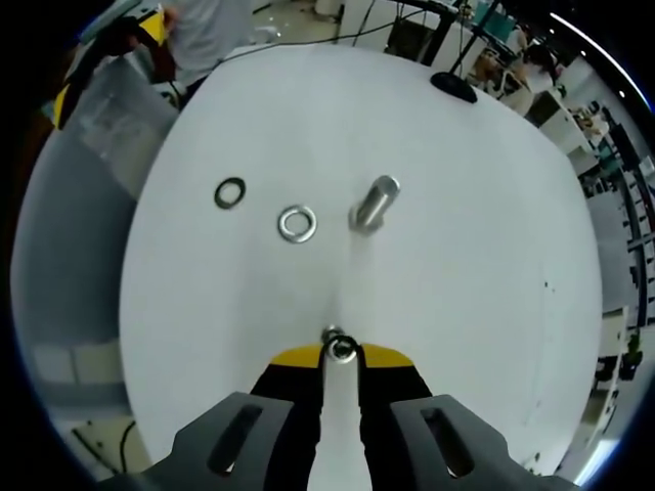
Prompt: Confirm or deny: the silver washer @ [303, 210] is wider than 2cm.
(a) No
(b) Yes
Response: (b)

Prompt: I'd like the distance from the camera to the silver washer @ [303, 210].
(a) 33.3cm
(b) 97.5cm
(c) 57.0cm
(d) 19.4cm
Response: (d)

